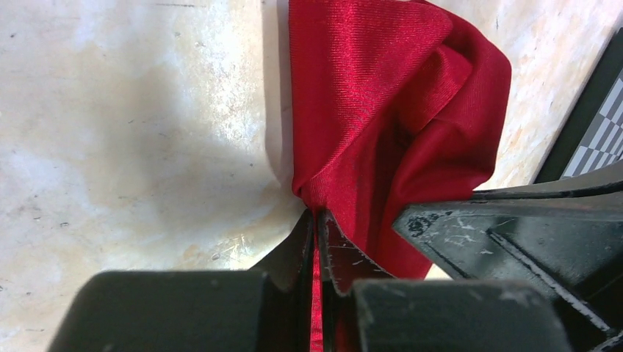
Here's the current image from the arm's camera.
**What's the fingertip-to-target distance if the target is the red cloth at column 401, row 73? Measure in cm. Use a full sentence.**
The red cloth is located 7.3 cm from the end effector's fingertips.

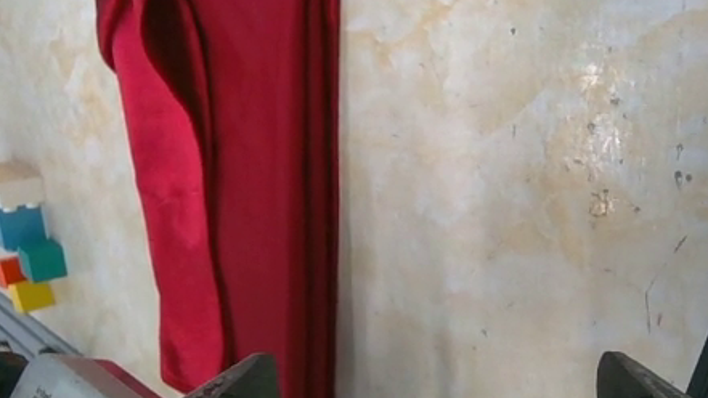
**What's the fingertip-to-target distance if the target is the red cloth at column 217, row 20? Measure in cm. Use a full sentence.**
The red cloth is located 22.0 cm from the end effector's fingertips.

